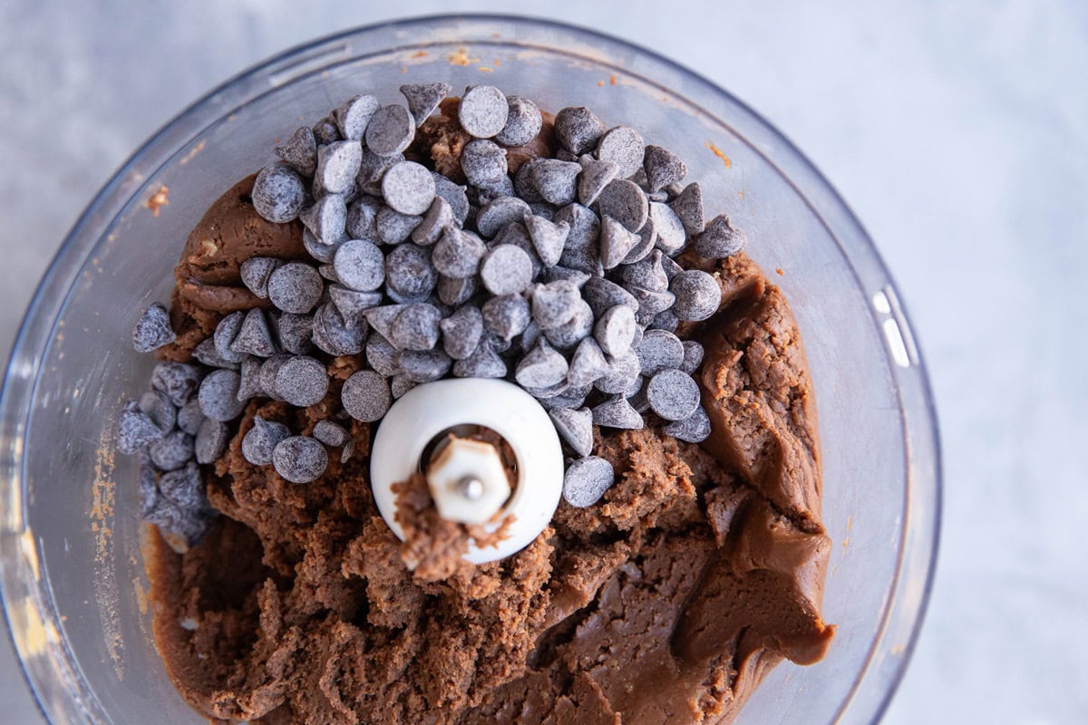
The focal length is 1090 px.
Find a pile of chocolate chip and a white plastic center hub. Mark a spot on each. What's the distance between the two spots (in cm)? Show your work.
Pile of chocolate chip: pixel (451, 287), depth ≈ 21.8 cm
White plastic center hub: pixel (472, 461), depth ≈ 20.1 cm
Difference in the image plane ≈ 3.4 cm
Depth difference = 21.8 - 20.1 = 1.7 cm
Distance = √(difference in the image plane² + depth difference²) = √(3.4² + 1.7²) = 3.8 cm
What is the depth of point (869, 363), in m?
0.250
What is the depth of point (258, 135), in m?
0.249
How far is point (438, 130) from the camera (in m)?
0.230
